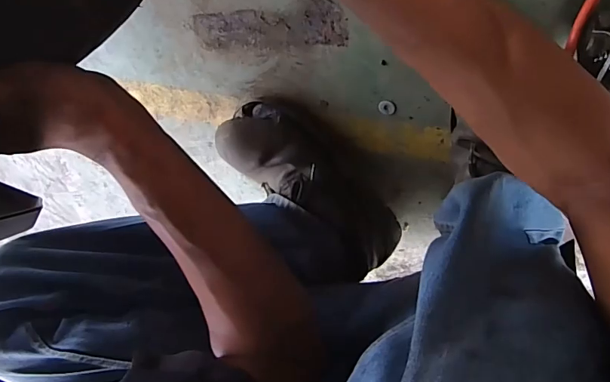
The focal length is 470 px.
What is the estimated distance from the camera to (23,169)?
0.936 metres

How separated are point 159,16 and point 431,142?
35.5 centimetres

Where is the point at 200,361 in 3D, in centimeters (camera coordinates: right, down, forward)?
(-8.1, 13.9, 34.8)

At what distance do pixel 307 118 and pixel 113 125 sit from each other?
0.312m

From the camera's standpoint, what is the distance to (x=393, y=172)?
0.554 meters

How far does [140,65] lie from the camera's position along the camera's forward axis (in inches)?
22.85

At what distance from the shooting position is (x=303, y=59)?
0.490 metres

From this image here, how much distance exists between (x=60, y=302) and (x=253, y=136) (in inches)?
10.69

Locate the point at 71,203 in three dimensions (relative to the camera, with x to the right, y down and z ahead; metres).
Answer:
(-0.523, 0.048, 0.962)

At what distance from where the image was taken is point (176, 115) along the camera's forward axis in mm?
619

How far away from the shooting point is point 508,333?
16.8 cm

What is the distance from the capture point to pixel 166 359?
353 mm

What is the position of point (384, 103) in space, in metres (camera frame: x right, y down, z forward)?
(0.086, -0.093, 0.496)

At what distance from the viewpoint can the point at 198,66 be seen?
549 mm

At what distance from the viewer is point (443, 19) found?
21.4 centimetres
